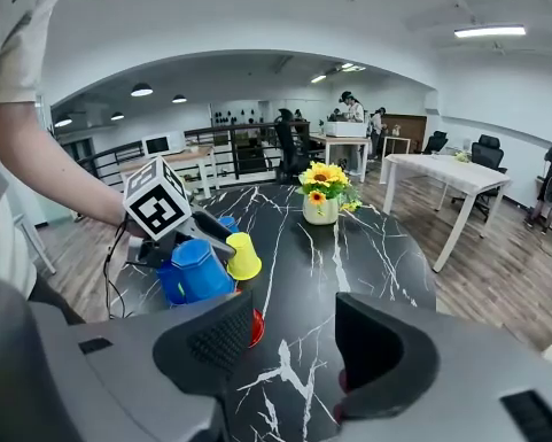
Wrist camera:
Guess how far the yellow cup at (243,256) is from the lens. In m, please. Looks like 0.33 meters.
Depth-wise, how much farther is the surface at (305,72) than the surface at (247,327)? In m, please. 4.09 meters behind.
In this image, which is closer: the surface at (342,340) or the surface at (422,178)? The closer one is the surface at (342,340).
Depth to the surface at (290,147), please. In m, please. That's 2.14 meters.
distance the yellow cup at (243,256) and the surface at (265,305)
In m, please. ~0.10 meters
